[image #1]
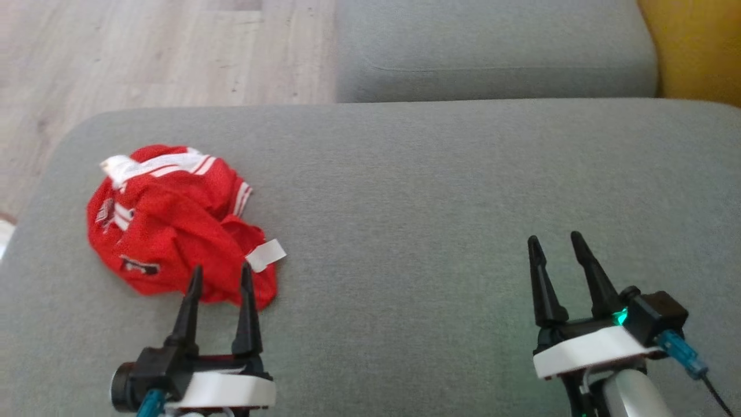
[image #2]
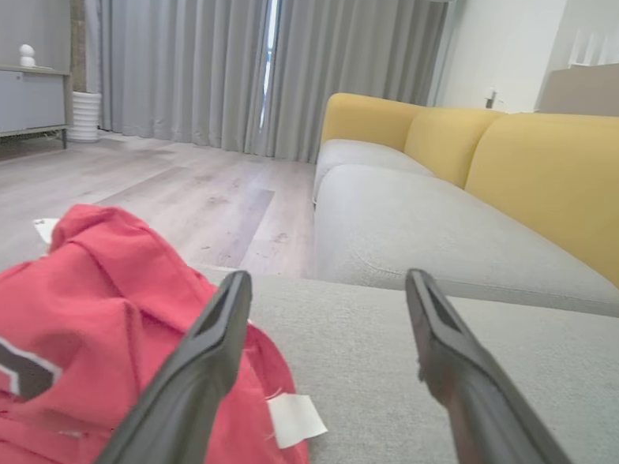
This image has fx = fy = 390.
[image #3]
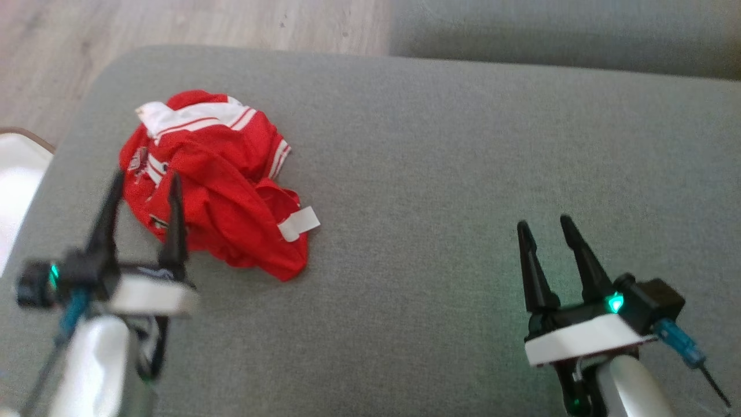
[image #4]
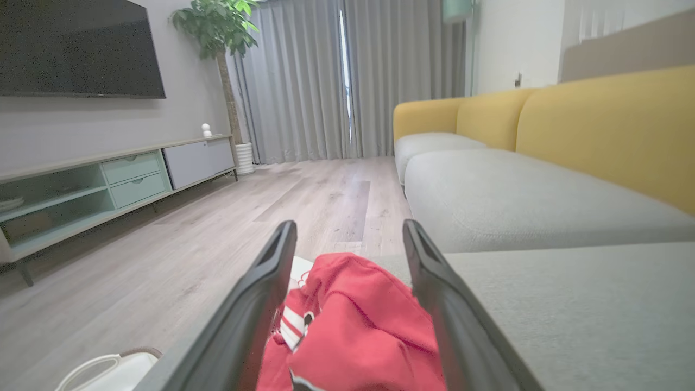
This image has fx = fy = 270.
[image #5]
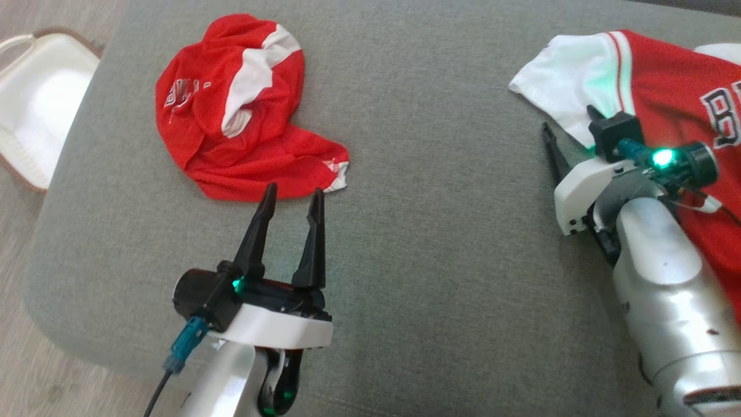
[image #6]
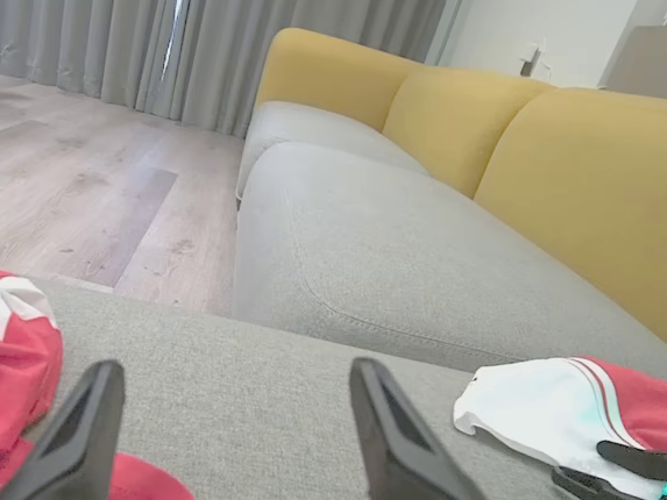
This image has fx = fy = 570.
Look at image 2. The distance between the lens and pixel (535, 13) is six feet.
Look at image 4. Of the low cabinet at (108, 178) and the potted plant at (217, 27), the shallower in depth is the low cabinet.
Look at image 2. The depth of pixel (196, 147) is twelve feet.
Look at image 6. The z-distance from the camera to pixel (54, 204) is five feet.
